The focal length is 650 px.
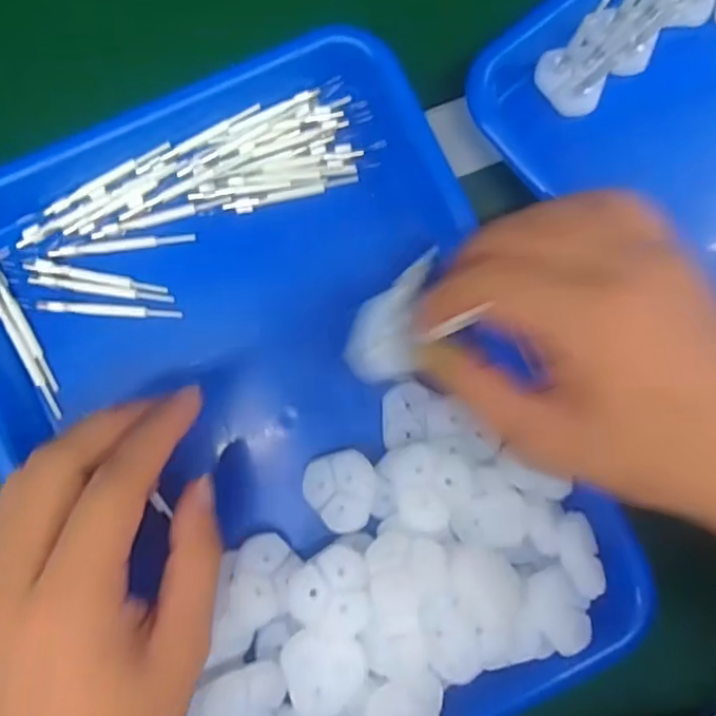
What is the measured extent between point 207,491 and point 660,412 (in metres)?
0.178

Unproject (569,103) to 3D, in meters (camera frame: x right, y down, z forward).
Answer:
(0.112, -0.135, 0.327)

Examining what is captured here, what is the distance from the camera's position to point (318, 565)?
12.16 inches

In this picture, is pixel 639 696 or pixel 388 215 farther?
pixel 639 696

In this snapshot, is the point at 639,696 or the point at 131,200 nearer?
the point at 131,200

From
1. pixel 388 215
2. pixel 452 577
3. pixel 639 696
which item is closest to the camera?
pixel 452 577

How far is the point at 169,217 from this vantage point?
1.057 ft

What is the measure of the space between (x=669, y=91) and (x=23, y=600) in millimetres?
382

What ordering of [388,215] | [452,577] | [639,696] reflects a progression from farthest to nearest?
[639,696]
[388,215]
[452,577]

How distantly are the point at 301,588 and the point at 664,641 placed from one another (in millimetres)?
249

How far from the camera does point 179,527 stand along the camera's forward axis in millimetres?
266

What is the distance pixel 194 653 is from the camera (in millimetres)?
258

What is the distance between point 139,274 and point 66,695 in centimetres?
17.9

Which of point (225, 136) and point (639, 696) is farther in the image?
point (639, 696)

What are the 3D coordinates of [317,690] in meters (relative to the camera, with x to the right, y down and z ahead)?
(-0.018, 0.143, 0.305)

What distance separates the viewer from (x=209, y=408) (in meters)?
0.348

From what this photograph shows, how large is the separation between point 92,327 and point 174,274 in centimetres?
4.7

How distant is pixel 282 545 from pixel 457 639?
9.1 centimetres

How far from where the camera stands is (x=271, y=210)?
32.7cm

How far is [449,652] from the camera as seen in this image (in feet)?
1.002

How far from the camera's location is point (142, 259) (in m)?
0.322

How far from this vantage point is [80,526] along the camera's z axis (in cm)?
23.5

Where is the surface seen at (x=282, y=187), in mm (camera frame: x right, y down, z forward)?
(-39, -88, 322)
